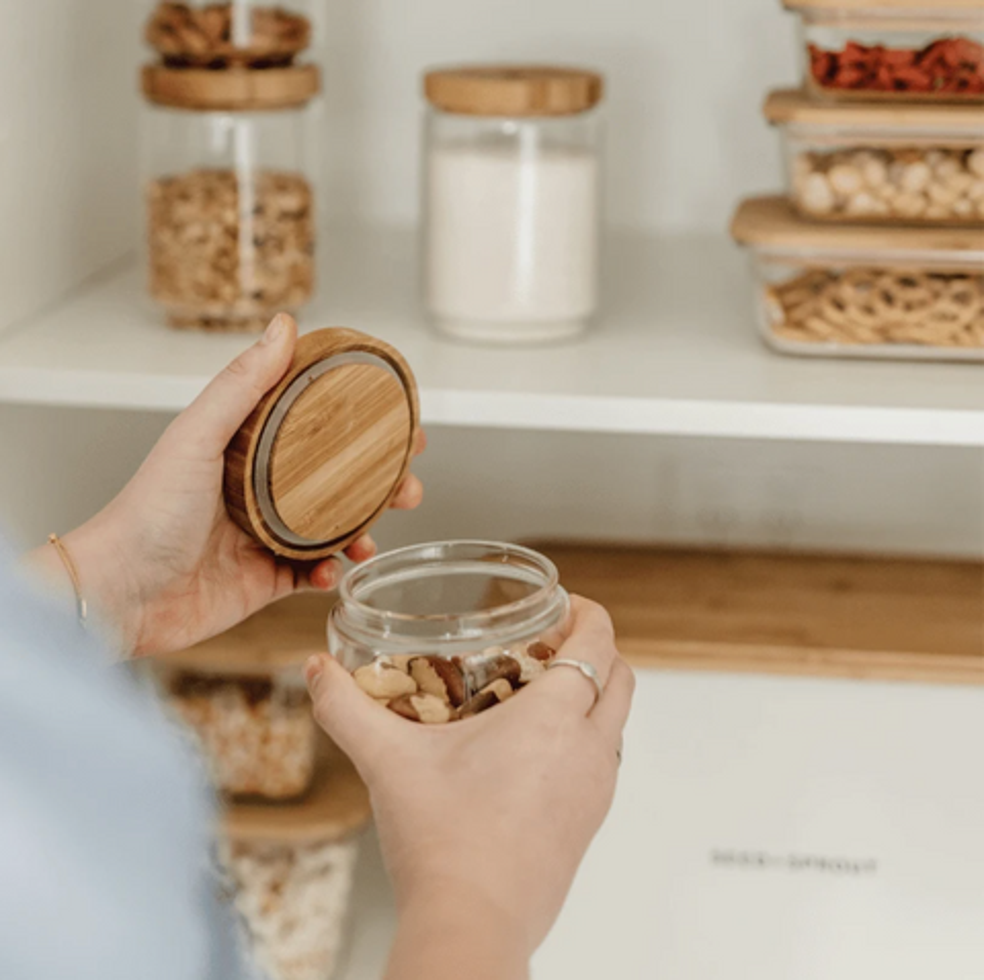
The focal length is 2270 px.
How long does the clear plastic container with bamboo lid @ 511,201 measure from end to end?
0.150 m

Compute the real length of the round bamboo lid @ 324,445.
0.102 m

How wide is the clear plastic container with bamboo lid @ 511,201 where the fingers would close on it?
0.094 m

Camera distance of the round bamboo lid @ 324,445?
0.986 m

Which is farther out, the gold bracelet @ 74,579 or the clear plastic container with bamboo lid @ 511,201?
the clear plastic container with bamboo lid

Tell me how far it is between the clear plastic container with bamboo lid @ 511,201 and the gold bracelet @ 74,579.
0.347 m

